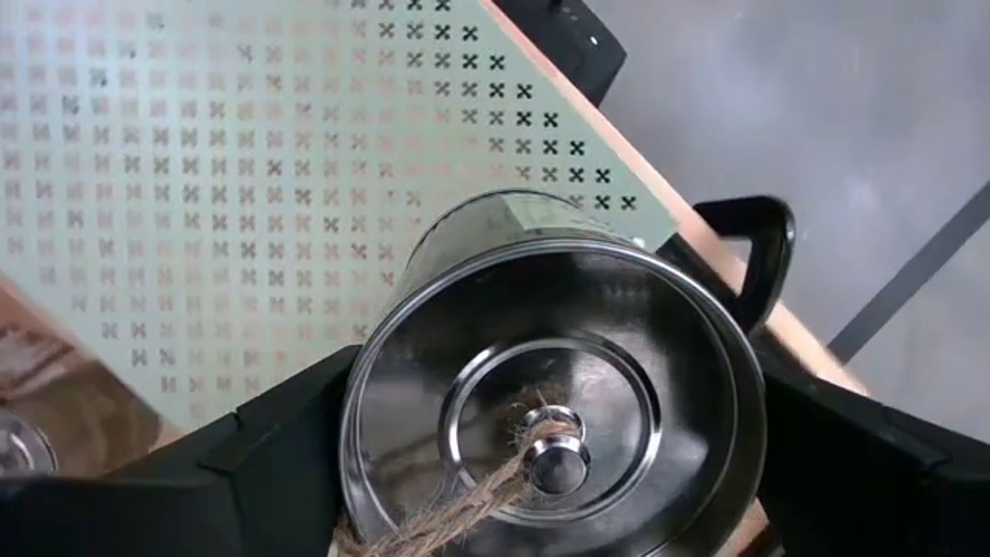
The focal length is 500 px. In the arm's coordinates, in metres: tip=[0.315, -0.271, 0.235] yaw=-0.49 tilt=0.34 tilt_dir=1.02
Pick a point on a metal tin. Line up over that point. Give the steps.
Metal tin: pixel (559, 418)
Going straight down, the gripper lands at: (559, 366)
Offset right in the picture ≈ -0.003 m
Offset up in the picture ≈ -0.004 m
Picture right, in the arm's axes = (cos(yaw), sin(yaw)) = (cos(-0.49), sin(-0.49)) = (0.882, -0.471)
Picture up, in the arm's axes = (-sin(yaw), cos(yaw)) = (0.471, 0.882)
Move = offset right × picture right + offset up × picture up = -0.003 × (0.882, -0.471) + (-0.004) × (0.471, 0.882) = (-0.005, -0.002) m
New position = tip + move = (0.315, -0.271) + (-0.005, -0.002) = (0.310, -0.273) m
Length of the move = √((-0.005)² + (-0.002)²) = 0.005 m
Already lined up (within 0.02 m)? 0.005 < 0.02, so yes
